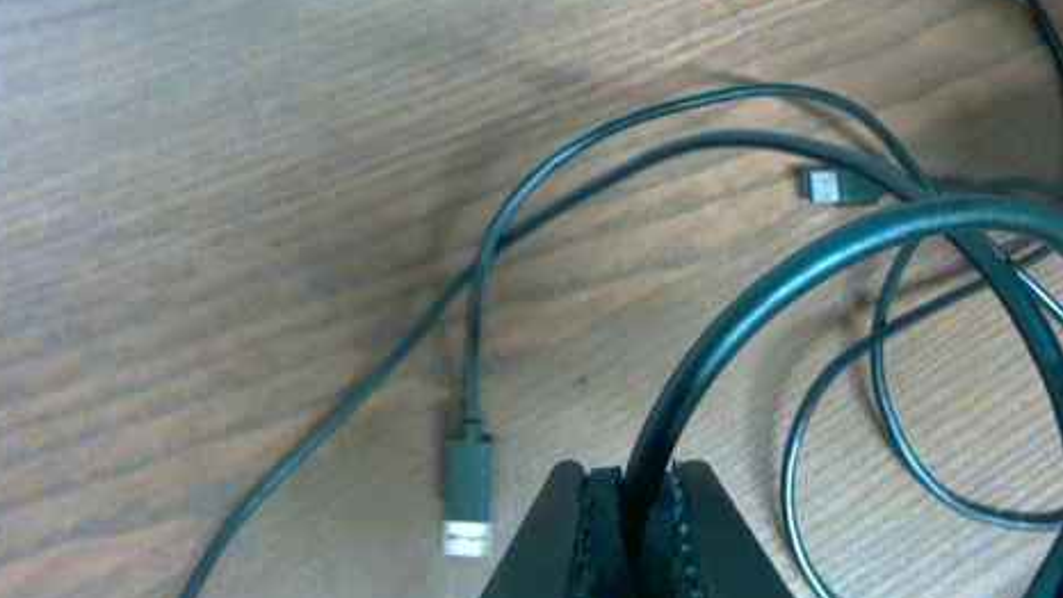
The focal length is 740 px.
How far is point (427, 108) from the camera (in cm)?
28.6
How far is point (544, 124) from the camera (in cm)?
29.0
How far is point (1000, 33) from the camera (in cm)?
33.3
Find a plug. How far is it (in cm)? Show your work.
Position in the image: (468, 455)
Edges: (467, 423), (467, 555)
Size in pixels = 555 − 423 = 132 px
Physical size ≈ 4.1 cm
Distance from the camera = focal length × physical size ÷ size in pixels = 740 × 4.1 ÷ 132 = 23.0 cm
